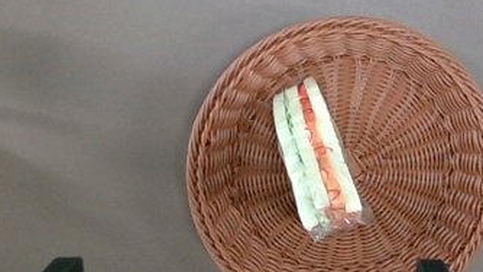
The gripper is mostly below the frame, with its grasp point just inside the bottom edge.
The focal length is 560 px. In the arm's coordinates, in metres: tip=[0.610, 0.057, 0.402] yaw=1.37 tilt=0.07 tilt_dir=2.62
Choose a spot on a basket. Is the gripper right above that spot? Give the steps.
Basket: pixel (446, 93)
Going straight down, the gripper lands at: (273, 102)
Offset right in the picture ≈ 0.165 m
Offset up in the picture ≈ 0.007 m
Picture right, in the arm's axes = (cos(yaw), sin(yaw)) = (cos(1.37), sin(1.37)) = (0.199, 0.980)
Picture up, in the arm's axes = (-sin(yaw), cos(yaw)) = (-0.980, 0.199)
Move = offset right × picture right + offset up × picture up = 0.165 × (0.199, 0.980) + 0.007 × (-0.980, 0.199) = (0.026, 0.163) m
Goal = tip + move = (0.610, 0.057) + (0.026, 0.163) = (0.636, 0.220) m
Length of the move = √(0.026² + 0.163²) = 0.165 m
Lined up (within 0.02 m)? 0.165 ≥ 0.02, so no
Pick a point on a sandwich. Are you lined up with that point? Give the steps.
Sandwich: pixel (317, 161)
Going straight down, the gripper lands at: (273, 102)
Offset right in the picture ≈ 0.038 m
Offset up in the picture ≈ -0.041 m
Picture right, in the arm's axes = (cos(yaw), sin(yaw)) = (cos(1.37), sin(1.37)) = (0.199, 0.980)
Picture up, in the arm's axes = (-sin(yaw), cos(yaw)) = (-0.980, 0.199)
Move = offset right × picture right + offset up × picture up = 0.038 × (0.199, 0.980) + (-0.041) × (-0.980, 0.199) = (0.048, 0.029) m
Goal = tip + move = (0.610, 0.057) + (0.048, 0.029) = (0.658, 0.086) m
Length of the move = √(0.048² + 0.029²) = 0.056 m
Lined up (within 0.02 m)? 0.056 ≥ 0.02, so no
